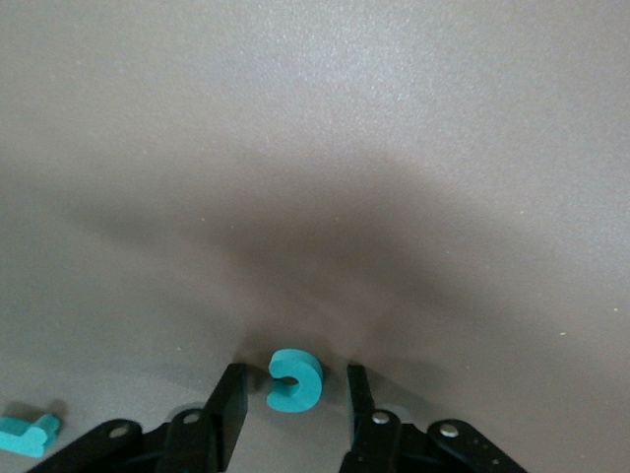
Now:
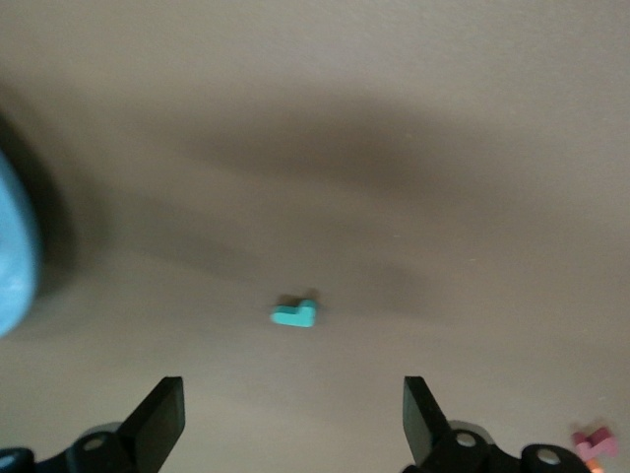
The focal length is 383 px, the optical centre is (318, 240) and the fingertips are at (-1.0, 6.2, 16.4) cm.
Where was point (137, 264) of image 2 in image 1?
out of view
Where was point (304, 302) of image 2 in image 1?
[43, 419]
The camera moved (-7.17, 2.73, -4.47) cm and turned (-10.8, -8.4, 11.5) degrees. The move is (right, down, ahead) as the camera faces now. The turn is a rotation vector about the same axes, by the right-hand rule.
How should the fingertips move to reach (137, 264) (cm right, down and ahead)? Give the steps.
In image 1: out of view, so can't triangulate
Estimated depth: about 23.8 cm
Right of the camera = (x - centre x) * depth / focal length = (137 - 318) * 23.8 / 383 = -11.2 cm
Down from the camera = (y - centre y) * depth / focal length = (264 - 240) * 23.8 / 383 = 1.5 cm
Offset = (right, down, depth) - fingertips = (-11.2, 1.5, 23.8) - (-1.0, 6.2, 16.4) = (-10.2, -4.7, 7.4) cm
Would closing now pinch that exact spot? no
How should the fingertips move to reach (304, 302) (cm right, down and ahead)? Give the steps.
In image 1: (43, 419)
Lens distortion: small
With the camera's turn undone = (43, 419) rotated by (10.8, 8.4, -11.5) degrees = (163, 365)
Disparity in x = 163 - 304 = -141 px
Pixels from centre = 163 - 318 = -155 px
Depth = (focal length * move right - pixels from centre * move ahead) / disparity = (383 * (-7.17) - (-155) * (-4.47)) / (-141) = (-2746.11 - 692.85) / (-141) = -3438.96 / (-141) = 24.4 cm
Right of the camera = (x - centre x) * depth / focal length = (304 - 318) * 24.4 / 383 = -0.9 cm
Down from the camera = (y - centre y) * depth / focal length = (302 - 240) * 24.4 / 383 = 3.9 cm
Offset = (right, down, depth) - fingertips = (-0.9, 3.9, 24.4) - (-1.0, 6.2, 16.4) = (0.1, -2.3, 8.0) cm
Would closing now pinch that exact spot? no
